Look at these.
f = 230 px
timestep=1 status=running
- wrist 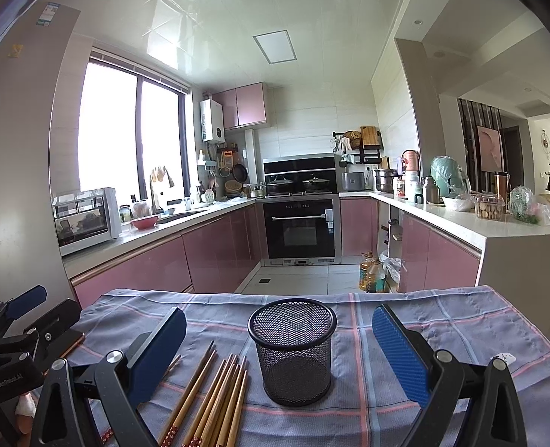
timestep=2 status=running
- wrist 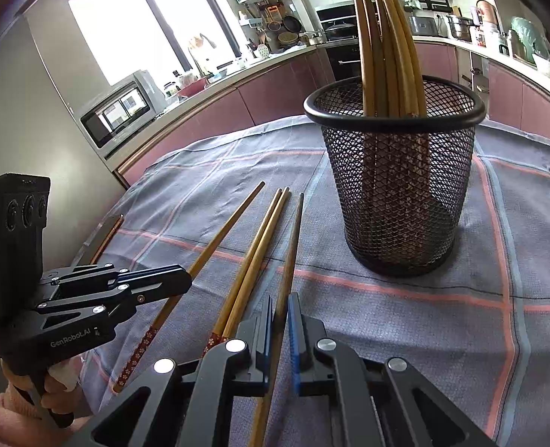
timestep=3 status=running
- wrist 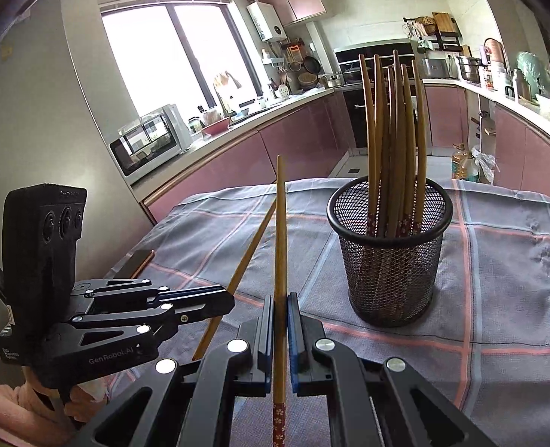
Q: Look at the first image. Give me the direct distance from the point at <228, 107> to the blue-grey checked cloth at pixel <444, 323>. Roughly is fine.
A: about 3.1 m
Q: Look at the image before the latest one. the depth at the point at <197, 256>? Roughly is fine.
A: about 0.2 m
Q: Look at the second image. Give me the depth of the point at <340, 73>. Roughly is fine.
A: about 1.8 m
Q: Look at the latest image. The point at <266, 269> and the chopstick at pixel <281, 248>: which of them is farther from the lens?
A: the point at <266, 269>
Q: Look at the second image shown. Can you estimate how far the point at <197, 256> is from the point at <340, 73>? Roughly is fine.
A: about 2.3 m
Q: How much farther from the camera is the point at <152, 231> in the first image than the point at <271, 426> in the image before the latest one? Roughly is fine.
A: 0.9 m
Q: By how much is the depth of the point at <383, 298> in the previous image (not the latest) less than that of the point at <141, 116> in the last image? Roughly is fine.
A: 0.7 m
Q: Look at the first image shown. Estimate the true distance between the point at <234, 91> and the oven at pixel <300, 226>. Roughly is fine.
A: about 1.9 m
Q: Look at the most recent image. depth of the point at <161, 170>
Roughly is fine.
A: about 0.8 m
